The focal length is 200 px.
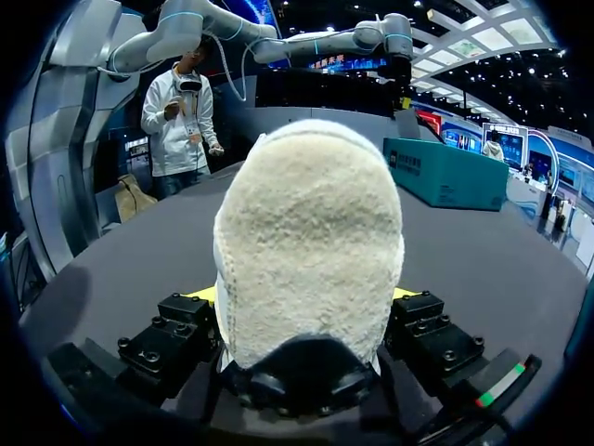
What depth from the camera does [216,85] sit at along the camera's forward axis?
2.164 metres

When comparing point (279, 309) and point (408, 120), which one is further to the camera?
point (408, 120)

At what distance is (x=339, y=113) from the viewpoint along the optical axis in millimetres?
2266

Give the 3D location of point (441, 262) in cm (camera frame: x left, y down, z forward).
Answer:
(-16.4, 5.6, 18.3)

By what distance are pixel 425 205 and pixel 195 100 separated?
131.1 centimetres

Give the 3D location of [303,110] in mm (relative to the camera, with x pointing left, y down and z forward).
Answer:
(-34, -1336, 2274)

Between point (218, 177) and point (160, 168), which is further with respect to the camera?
point (160, 168)

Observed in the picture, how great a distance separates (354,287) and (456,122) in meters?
5.884

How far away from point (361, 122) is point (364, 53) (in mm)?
1918

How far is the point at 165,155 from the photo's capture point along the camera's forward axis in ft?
2.936

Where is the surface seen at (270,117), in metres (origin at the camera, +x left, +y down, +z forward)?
(0.400, -1.259, 2.320)

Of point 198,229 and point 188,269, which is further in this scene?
point 198,229

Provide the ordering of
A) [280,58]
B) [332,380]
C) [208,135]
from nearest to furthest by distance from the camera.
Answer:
[332,380]
[280,58]
[208,135]

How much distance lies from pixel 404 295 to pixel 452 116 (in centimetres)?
581.0

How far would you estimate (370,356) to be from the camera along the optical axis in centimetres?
5.4

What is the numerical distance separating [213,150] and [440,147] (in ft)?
4.047

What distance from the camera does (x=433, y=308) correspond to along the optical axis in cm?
6.3

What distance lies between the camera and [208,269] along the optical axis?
0.575 feet

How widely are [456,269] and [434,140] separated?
304.8 cm

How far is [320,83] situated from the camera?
7.199 ft

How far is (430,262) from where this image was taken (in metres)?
0.186

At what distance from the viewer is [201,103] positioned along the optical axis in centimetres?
102.4

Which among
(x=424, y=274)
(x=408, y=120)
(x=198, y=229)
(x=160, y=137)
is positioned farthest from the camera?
(x=160, y=137)
